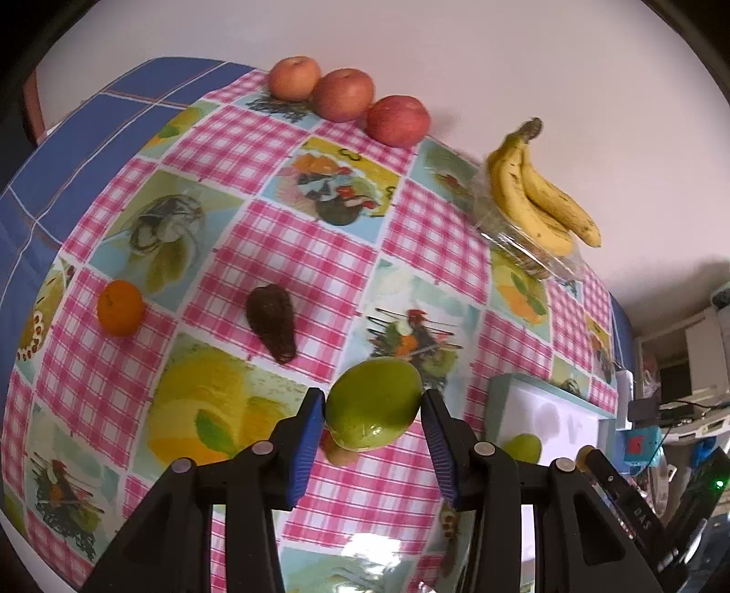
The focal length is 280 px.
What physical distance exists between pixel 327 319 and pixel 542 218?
0.920ft

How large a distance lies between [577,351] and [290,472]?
1.341ft

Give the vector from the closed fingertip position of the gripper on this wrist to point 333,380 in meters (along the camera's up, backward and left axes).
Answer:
(-0.009, -0.072, 0.026)

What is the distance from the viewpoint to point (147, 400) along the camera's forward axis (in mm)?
146

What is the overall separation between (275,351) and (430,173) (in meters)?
0.29

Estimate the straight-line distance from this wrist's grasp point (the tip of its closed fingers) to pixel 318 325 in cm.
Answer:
9.3

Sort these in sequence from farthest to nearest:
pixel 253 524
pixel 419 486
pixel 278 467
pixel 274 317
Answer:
pixel 419 486 → pixel 274 317 → pixel 278 467 → pixel 253 524

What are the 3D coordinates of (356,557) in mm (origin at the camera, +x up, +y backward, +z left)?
(-186, -163, 10)

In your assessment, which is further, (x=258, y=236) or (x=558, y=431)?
(x=558, y=431)

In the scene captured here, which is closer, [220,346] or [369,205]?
[220,346]

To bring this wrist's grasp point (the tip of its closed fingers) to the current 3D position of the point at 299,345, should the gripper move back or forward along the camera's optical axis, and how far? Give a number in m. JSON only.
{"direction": "forward", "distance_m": 0.070}

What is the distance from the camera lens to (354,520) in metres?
0.17

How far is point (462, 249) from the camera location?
0.933 ft

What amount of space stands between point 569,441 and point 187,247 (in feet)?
1.55

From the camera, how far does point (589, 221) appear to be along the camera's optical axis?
0.27m

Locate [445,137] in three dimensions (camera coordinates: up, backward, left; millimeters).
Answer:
(277, -349, -115)

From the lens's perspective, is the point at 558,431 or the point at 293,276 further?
the point at 558,431

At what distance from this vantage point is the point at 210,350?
0.17 m

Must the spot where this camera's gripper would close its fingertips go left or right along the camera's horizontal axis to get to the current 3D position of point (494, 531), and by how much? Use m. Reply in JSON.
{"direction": "right", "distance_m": 0.026}

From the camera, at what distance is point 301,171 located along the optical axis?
240 mm

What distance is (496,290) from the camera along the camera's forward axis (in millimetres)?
284

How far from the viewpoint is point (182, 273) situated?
18.0 cm

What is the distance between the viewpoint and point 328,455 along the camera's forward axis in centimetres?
17.1

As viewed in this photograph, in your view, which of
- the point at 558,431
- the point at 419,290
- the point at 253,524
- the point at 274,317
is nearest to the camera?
the point at 253,524

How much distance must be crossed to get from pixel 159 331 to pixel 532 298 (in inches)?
15.36

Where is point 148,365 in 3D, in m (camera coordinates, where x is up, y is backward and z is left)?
(-0.032, -0.153, 0.158)

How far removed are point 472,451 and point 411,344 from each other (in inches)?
6.50
